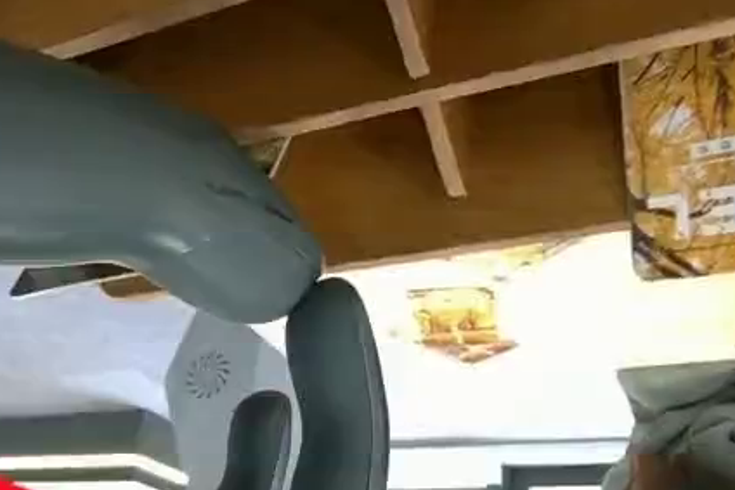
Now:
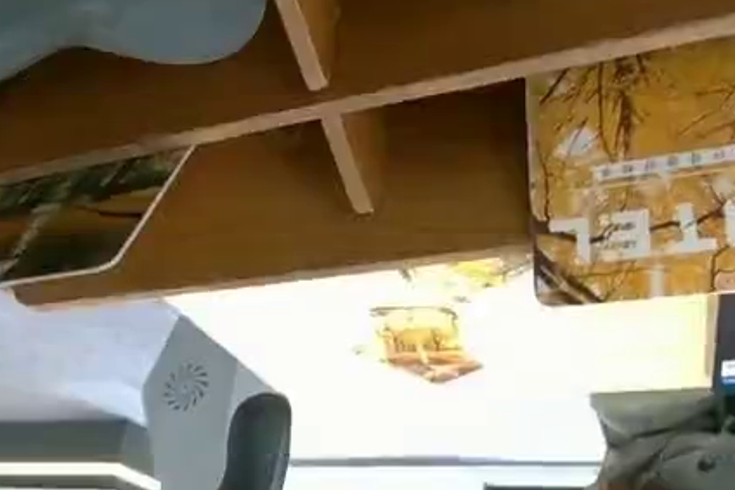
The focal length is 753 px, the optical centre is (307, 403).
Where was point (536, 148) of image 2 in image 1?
[632, 127]
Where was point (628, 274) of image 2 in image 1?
[729, 247]
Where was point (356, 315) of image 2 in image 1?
[394, 298]
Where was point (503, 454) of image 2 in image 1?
[531, 433]
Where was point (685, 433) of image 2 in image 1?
[715, 405]
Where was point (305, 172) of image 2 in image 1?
[395, 159]
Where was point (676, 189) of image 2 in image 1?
out of view
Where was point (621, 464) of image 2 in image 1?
[650, 439]
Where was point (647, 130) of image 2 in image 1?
out of view
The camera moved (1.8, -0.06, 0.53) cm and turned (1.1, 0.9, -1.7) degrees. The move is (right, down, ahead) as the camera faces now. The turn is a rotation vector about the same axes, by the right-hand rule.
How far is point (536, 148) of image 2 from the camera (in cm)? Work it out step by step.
In image 1: (632, 127)
Lens distortion: small
Without the rotation = (632, 127) rotated by (-1.1, -0.9, 1.7) degrees = (624, 154)
Shift in x = 624 − 536 = 88 px
Pixels from centre = 624 − 307 = 317 px
Depth = (focal length × move right − pixels from centre × move ahead) / shift = (753 × 1.8 − 317 × 0.53) / 88 = (1355.4 − 168.01) / 88 = 1187.39 / 88 = 13.5 cm
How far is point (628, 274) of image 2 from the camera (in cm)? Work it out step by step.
In image 1: (729, 247)
Lens distortion: small
Without the rotation = (729, 247) rotated by (-1.1, -0.9, 1.7) degrees = (716, 276)
Shift in x = 716 − 628 = 88 px
Pixels from centre = 716 − 307 = 409 px
Depth = (focal length × move right − pixels from centre × move ahead) / shift = (753 × 1.8 − 409 × 0.53) / 88 = (1355.4 − 216.77) / 88 = 1138.63 / 88 = 12.9 cm
